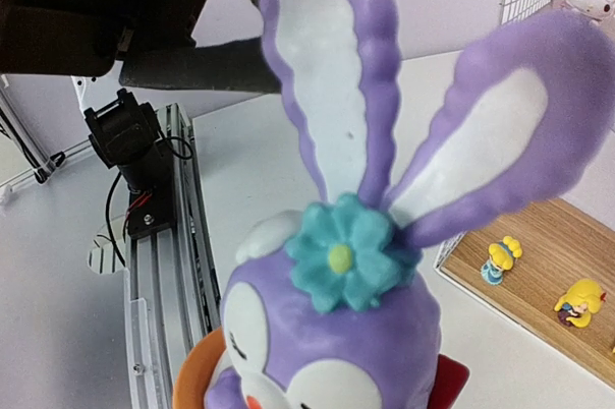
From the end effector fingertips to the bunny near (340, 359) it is 5 centimetres.
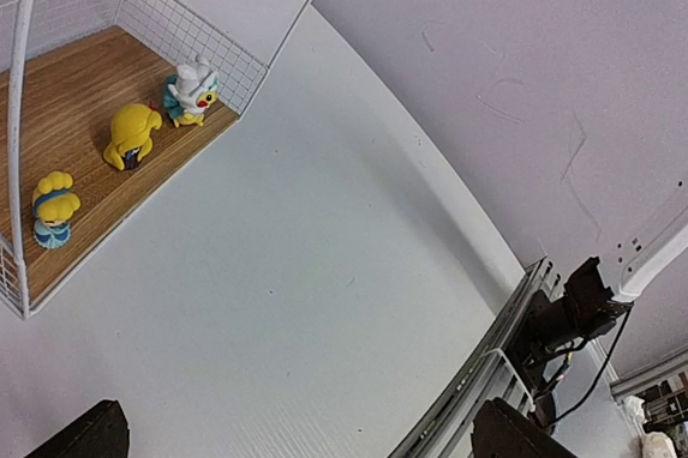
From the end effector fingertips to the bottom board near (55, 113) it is 33 centimetres.
